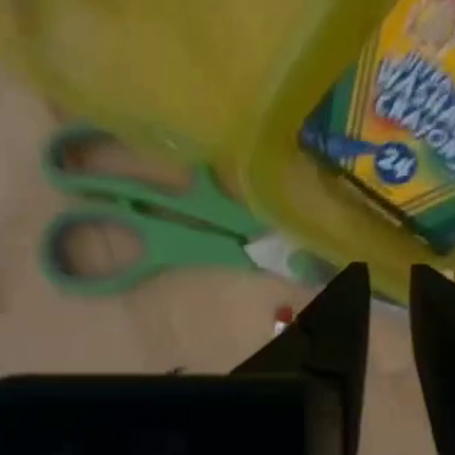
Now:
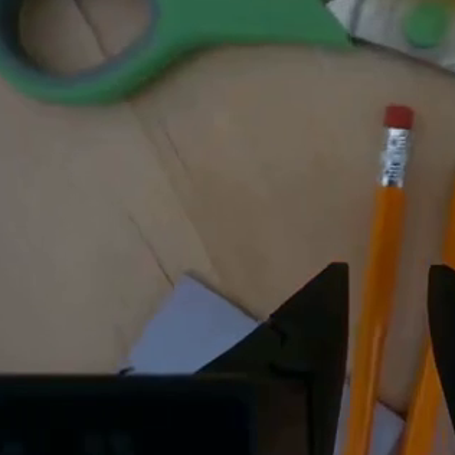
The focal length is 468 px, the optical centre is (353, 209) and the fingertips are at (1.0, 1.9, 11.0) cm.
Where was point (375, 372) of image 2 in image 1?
out of view
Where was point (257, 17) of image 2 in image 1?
[202, 254]
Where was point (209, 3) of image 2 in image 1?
[177, 245]
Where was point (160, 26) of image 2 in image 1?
[147, 255]
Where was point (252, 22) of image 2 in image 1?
[200, 256]
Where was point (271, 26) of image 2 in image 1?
[210, 259]
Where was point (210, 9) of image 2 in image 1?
[177, 248]
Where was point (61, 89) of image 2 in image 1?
[80, 285]
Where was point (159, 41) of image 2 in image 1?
[145, 262]
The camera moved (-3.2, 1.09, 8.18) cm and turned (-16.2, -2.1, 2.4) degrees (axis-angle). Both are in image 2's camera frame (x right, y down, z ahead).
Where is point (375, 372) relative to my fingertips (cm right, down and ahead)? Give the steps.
Same point in image 1: out of view, so can't triangulate
Estimated depth ~ 12.1 cm
Right of the camera = (x - centre x) * depth / focal length = (375 - 353) * 12.1 / 468 = 0.6 cm
Down from the camera = (y - centre y) * depth / focal length = (372 - 209) * 12.1 / 468 = 4.2 cm
Offset = (right, down, depth) - fingertips = (0.6, 4.2, 12.1) - (1.0, 1.9, 11.0) = (-0.4, 2.3, 1.1) cm
Between the fingers? no
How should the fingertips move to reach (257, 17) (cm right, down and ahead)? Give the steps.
Same point in image 1: (202, 254)
Lens distortion: small
Without the rotation = (202, 254) rotated by (16.2, 2.1, -2.4) degrees = (218, 127)
Disparity in y = 127 - 17 = 110 px
Pixels from centre = 127 - 209 = -82 px
Depth = (focal length * move down - pixels from centre * move ahead) / disparity = (468 * 1.09 - (-82) * 8.18) / 110 = (510.12 - (-670.76)) / 110 = 1180.88 / 110 = 10.7 cm
Right of the camera = (x - centre x) * depth / focal length = (257 - 353) * 10.7 / 468 = -2.2 cm
Down from the camera = (y - centre y) * depth / focal length = (17 - 209) * 10.7 / 468 = -4.4 cm
Offset = (right, down, depth) - fingertips = (-2.2, -4.4, 10.7) - (1.0, 1.9, 11.0) = (-3.2, -6.3, -0.3) cm
Between the fingers? no
